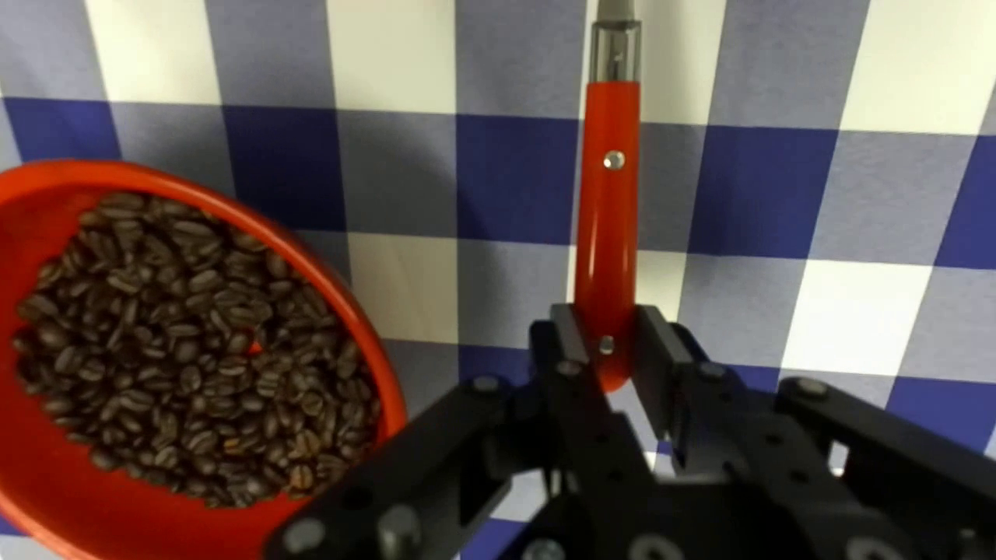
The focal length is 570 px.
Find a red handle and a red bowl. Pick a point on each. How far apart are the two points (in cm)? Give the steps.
Red handle: at (610, 172), depth: about 15.5 cm
Red bowl: at (95, 514), depth: about 21.4 cm
Offset across the image: about 21.6 cm
Depth offset = 21.4 - 15.5 = 5.9 cm
Distance = sqrt(offset across the image^2 + depth offset^2) = sqrt(21.6^2 + 5.9^2) = 22.4 cm
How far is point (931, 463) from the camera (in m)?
0.10
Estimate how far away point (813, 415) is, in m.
0.12
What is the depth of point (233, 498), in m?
0.23
